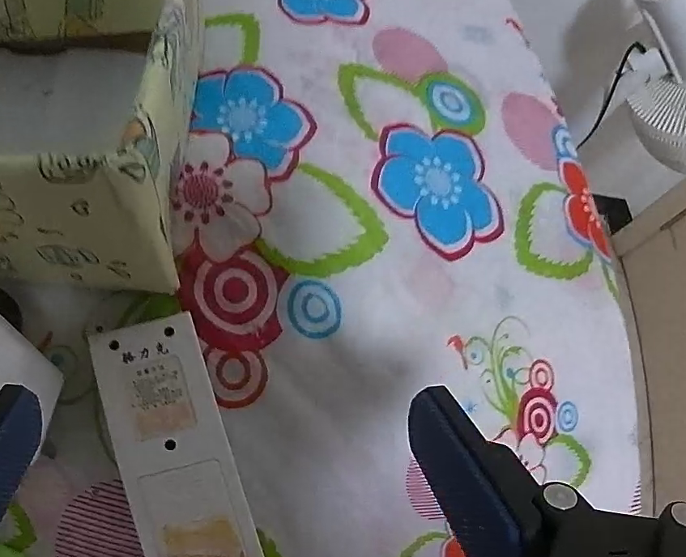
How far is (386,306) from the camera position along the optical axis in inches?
9.41

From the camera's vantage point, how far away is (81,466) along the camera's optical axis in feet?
0.58

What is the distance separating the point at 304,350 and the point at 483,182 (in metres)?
0.15

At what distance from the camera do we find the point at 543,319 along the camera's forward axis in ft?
0.86

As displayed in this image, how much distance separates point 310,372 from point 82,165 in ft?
0.44

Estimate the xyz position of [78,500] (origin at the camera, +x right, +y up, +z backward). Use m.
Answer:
(-0.104, -0.095, -0.171)

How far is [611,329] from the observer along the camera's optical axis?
10.83 inches

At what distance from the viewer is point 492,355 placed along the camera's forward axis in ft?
0.81

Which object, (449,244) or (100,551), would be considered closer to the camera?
(100,551)

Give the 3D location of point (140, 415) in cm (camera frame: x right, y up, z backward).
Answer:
(-7.5, -5.4, -17.4)

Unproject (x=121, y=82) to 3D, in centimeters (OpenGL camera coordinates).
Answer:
(-11.7, 10.8, -23.6)

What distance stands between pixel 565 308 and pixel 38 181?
0.874 ft

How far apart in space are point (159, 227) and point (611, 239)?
4.714ft

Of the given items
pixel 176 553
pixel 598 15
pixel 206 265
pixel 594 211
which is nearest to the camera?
pixel 176 553

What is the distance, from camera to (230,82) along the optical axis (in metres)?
0.26

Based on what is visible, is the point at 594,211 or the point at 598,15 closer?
the point at 594,211

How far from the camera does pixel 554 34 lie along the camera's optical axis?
0.67m

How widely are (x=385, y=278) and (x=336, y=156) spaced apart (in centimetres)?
7.1

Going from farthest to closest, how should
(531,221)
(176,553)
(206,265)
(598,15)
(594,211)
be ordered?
(598,15), (594,211), (531,221), (206,265), (176,553)

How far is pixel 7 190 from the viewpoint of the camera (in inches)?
4.61

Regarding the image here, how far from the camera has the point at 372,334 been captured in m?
0.23

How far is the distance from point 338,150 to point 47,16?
0.18 metres

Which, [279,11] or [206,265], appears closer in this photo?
[206,265]
